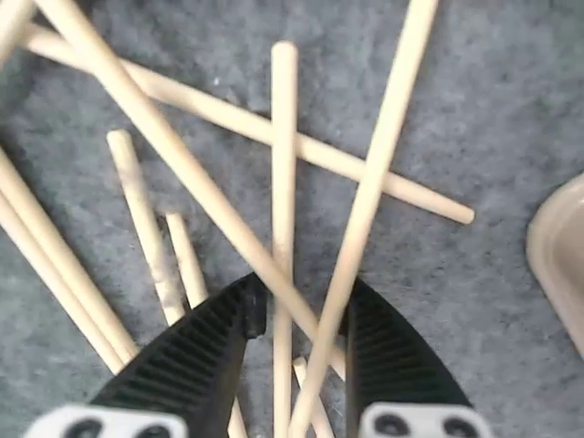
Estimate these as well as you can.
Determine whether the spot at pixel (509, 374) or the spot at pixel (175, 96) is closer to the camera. The spot at pixel (175, 96) is closest.
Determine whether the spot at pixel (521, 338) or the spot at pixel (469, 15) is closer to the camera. The spot at pixel (469, 15) is closest.
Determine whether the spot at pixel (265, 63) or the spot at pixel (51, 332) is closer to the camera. The spot at pixel (265, 63) is closest.
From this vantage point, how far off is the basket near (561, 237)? The camera is 11 cm from the basket near (561, 237).
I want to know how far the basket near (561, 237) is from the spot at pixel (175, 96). Around 11 cm, point to point.
